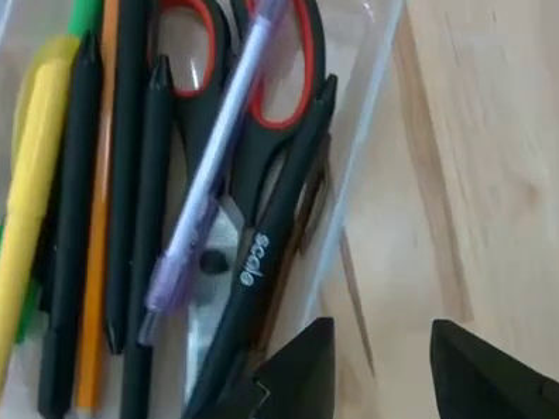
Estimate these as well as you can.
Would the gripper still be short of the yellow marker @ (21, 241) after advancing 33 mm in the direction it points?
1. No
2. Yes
2. Yes
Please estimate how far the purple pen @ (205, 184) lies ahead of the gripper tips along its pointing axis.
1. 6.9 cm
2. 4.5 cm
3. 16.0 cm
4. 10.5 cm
1. 6.9 cm
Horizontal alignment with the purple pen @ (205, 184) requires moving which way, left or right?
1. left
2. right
1. left
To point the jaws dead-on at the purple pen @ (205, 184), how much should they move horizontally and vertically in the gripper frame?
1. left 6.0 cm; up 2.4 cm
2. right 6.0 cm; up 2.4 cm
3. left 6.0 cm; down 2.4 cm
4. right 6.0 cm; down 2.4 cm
1. left 6.0 cm; up 2.4 cm
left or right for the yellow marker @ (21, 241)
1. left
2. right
1. left
